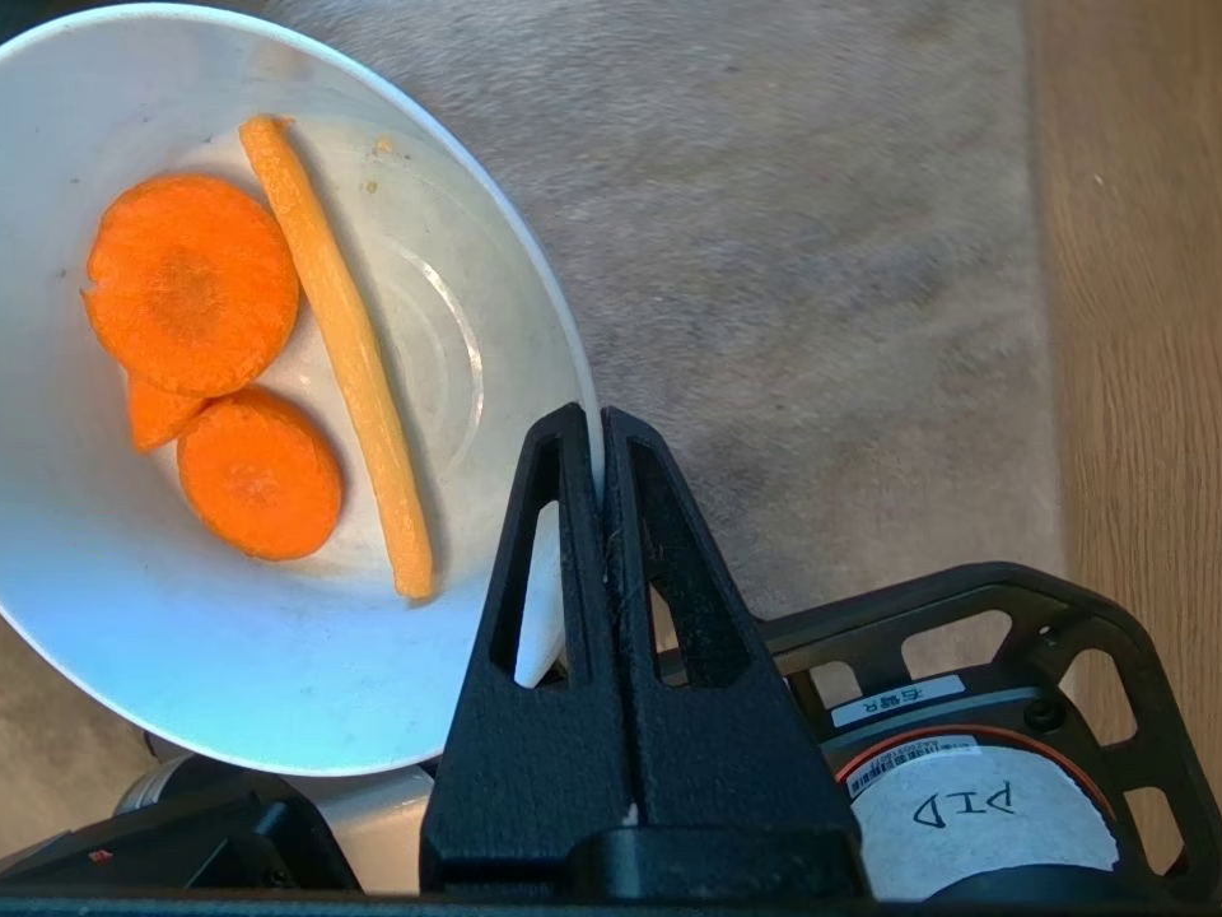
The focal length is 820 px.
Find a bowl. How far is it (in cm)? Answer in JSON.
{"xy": [273, 664], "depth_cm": 16.0}
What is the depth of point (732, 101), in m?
0.683
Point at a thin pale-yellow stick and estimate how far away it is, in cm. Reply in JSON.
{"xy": [317, 259], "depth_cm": 14.4}
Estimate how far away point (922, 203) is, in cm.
69.2
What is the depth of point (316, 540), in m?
0.166
